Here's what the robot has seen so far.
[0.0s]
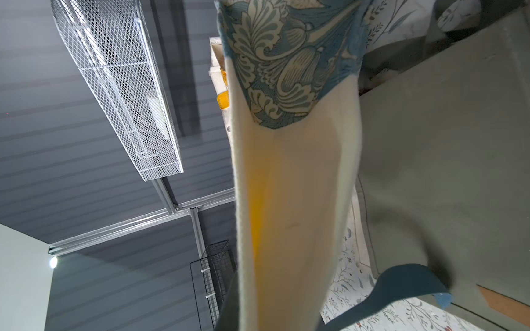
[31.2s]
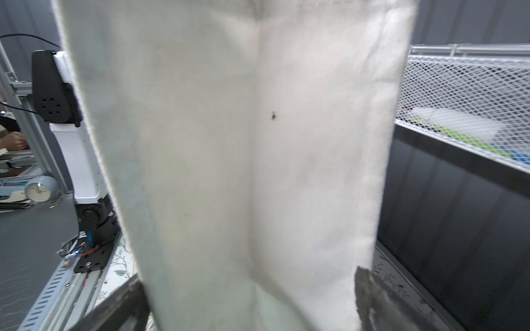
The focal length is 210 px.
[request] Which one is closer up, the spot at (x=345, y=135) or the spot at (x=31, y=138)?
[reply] The spot at (x=345, y=135).
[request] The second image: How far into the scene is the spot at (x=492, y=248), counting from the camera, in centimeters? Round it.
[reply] About 38 centimeters.
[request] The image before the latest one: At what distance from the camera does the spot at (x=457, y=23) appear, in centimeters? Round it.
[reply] About 22 centimeters.
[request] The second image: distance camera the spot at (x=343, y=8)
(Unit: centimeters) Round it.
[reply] About 10 centimeters.
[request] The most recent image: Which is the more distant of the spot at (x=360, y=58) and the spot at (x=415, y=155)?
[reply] The spot at (x=415, y=155).
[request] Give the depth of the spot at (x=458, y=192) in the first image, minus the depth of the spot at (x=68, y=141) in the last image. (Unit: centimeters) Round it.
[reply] -20 centimeters.
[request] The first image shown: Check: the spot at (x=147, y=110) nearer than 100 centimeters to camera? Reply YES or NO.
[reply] YES.
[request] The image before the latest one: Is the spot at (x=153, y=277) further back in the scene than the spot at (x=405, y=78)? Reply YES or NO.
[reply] YES.
